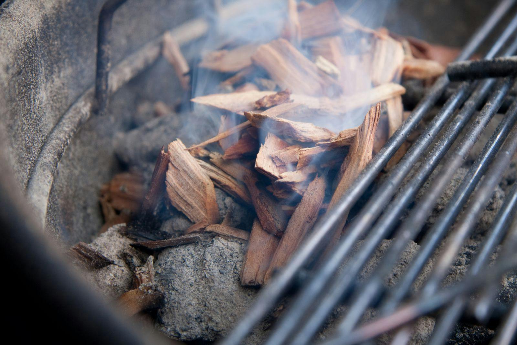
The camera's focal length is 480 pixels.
Prompt: Give me the range from the camera to the smoldering wood at <299, 224>.
Response: 215 millimeters

Prompt: Give me the range from the camera to the small stone-like ash lump at <202, 289>.
Response: 209 millimeters

Prompt: How far is the pale wood chip at <190, 186> from where the picture was taken?
Response: 235 millimeters

Prompt: Kindly provide the distance between the small stone-like ash lump at <202, 289> and the large wood chip at <355, 163>.
Response: 86 millimeters

Prompt: Figure out whether the large wood chip at <355, 163> or the point at <229, 122> is nearer the camera.
Response: the large wood chip at <355, 163>

Prompt: Tell me whether the splintered wood chip at <289, 128> is closer to the camera than the point at <21, 240>. Yes or no?
Response: no

Prompt: What is the depth value of the point at <119, 108>?
Response: 319 millimeters

Prompt: Distance of the point at <181, 210> from the lens?
Response: 237 millimeters

